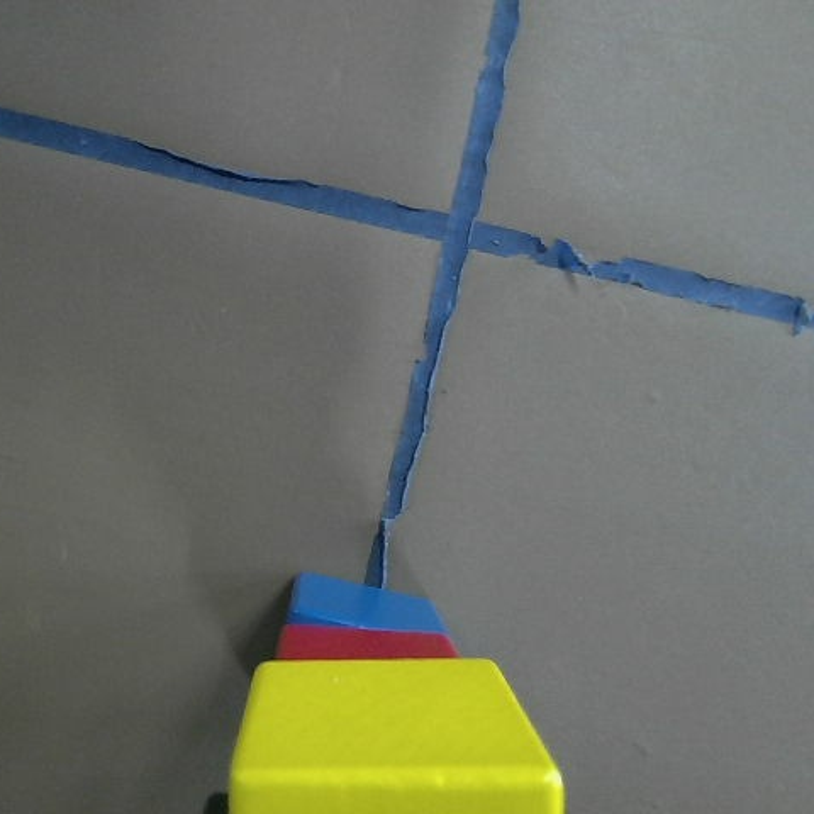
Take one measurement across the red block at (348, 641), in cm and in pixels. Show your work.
Real span ≈ 4.9 cm
Endpoints: (280, 641), (450, 641)
Span in pixels = 450 - 280 = 170 px
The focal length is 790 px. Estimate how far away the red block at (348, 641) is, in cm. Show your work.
Depth = focal length * real span / span in pixels = 790 * 4.9 / 170 = 22.8 cm
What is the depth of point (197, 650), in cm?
28.1
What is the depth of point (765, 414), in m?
0.283
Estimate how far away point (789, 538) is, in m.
0.285
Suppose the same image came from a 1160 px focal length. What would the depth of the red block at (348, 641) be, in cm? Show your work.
Depth = focal length * real span / span in pixels = 1160 * 4.9 / 170 = 33.4 cm
